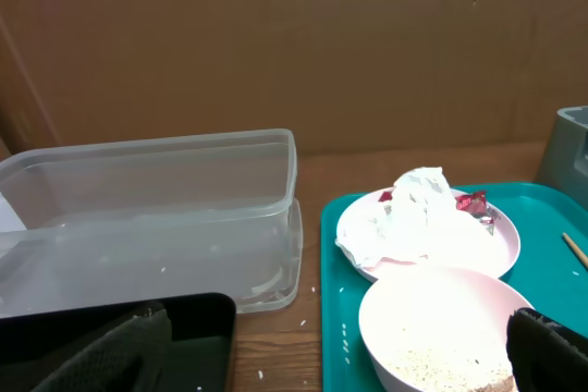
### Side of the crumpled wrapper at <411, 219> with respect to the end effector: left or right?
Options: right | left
right

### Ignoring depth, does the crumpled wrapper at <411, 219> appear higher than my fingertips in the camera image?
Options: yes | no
yes

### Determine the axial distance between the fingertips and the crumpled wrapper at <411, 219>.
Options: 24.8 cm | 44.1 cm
24.8 cm

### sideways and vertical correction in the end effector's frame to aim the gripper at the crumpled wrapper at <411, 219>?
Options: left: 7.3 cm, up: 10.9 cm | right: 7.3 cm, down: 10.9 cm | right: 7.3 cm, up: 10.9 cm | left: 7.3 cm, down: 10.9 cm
right: 7.3 cm, down: 10.9 cm

